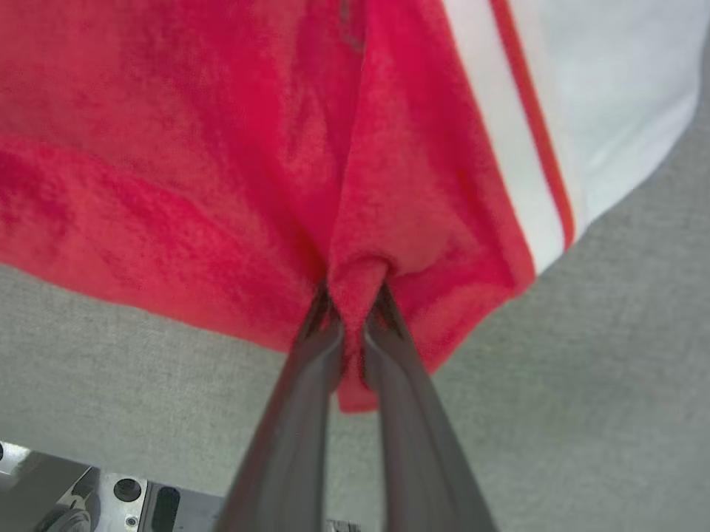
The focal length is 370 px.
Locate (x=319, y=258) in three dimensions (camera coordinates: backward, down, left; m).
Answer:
(-0.104, -0.002, 0.010)

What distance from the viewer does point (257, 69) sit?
9.1cm

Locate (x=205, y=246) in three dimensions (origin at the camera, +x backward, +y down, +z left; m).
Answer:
(-0.103, -0.006, 0.043)

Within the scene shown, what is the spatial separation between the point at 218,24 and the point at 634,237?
135mm

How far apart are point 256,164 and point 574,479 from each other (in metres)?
0.16

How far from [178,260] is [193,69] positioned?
0.05 m

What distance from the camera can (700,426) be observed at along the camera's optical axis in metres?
0.13

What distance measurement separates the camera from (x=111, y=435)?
0.14m

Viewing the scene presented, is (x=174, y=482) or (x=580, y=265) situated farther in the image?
(x=174, y=482)

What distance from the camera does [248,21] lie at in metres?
0.09

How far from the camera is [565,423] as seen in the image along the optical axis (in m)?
0.13

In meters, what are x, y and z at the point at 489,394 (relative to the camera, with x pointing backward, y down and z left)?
(-0.126, 0.045, -0.047)

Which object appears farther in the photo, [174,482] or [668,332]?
[174,482]

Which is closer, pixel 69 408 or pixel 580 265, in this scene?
pixel 580 265

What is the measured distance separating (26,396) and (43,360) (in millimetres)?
20

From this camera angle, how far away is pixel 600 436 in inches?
5.09

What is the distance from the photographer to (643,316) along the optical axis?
0.12 metres

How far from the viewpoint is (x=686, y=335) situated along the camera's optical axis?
119 mm

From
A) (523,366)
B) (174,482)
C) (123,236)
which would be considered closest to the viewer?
(123,236)

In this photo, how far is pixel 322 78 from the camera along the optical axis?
0.09 metres

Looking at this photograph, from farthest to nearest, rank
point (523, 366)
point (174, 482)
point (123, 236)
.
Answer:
point (174, 482) > point (523, 366) > point (123, 236)

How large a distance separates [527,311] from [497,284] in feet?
0.07

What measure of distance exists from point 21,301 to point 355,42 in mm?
139
